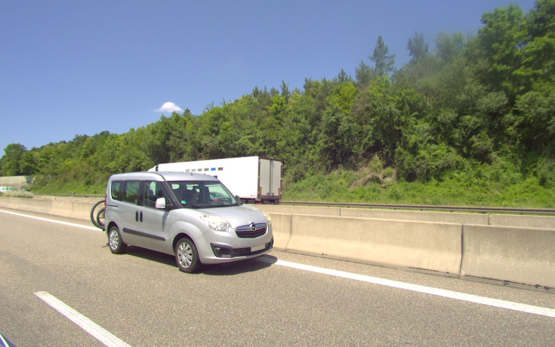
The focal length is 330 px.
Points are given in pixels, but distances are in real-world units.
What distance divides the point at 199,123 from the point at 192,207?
58651 mm

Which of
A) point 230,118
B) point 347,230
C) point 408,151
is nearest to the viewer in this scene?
point 347,230

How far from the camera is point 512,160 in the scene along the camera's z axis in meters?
29.0

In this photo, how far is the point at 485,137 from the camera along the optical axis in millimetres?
29619

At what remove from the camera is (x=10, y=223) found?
15.0 meters

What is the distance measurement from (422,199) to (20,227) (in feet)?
88.0

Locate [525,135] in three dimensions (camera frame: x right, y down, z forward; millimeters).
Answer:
(21070, -3099, 28766)

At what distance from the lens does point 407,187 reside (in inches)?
1267

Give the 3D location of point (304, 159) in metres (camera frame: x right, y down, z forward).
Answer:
(3.54, -1.81, 43.44)

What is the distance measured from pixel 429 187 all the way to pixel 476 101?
8.66 m

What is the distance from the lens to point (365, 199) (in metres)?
31.9

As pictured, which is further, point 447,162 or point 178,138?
point 178,138

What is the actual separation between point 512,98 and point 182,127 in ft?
172

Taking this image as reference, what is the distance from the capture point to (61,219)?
655 inches

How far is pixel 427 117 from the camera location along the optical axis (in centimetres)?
3452

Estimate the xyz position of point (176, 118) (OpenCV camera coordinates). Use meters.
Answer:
(-20.37, -10.78, 67.47)

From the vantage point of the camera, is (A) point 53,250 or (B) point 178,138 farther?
(B) point 178,138

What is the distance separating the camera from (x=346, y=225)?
22.0 ft

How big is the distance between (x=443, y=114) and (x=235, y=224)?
3105 centimetres

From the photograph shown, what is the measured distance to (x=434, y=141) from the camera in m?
33.5

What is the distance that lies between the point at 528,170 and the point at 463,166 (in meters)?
4.94

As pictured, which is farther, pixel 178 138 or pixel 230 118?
pixel 178 138

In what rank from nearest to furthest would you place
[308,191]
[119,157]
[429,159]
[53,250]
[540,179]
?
[53,250]
[540,179]
[429,159]
[308,191]
[119,157]
